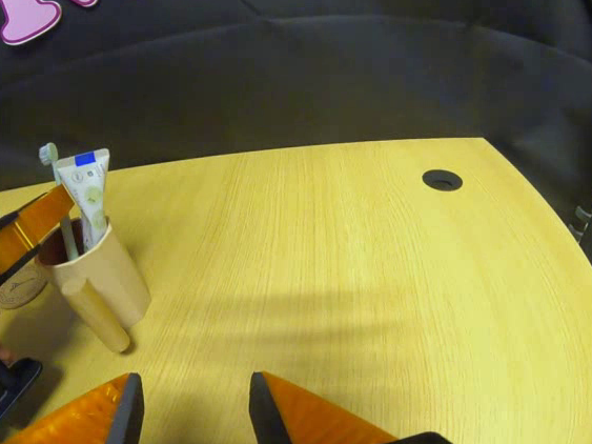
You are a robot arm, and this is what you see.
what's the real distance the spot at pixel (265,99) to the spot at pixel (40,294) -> Roughly 16.7 inches.
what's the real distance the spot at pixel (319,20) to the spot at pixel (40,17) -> Roughly 15.2 inches.
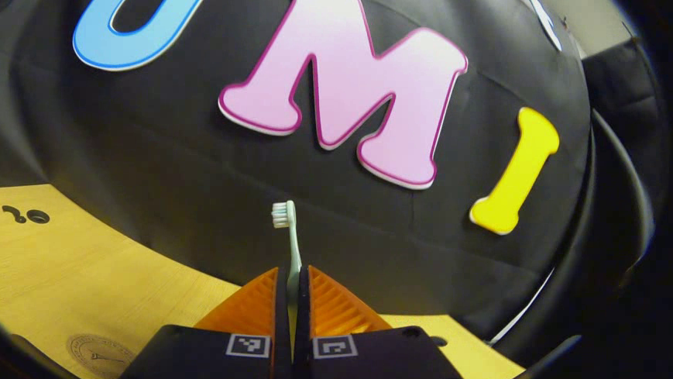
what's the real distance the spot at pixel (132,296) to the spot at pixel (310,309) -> Roughly 13.4 inches.
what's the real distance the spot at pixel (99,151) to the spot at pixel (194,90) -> Roughly 8.9 inches.
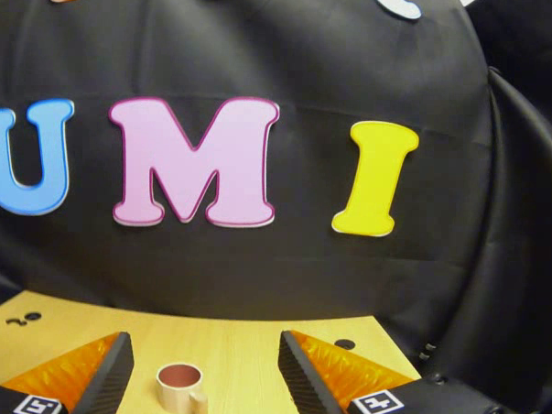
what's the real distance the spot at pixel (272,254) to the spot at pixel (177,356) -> Roughly 13.4 inches.
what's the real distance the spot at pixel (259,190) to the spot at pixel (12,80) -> Roughly 26.8 inches.
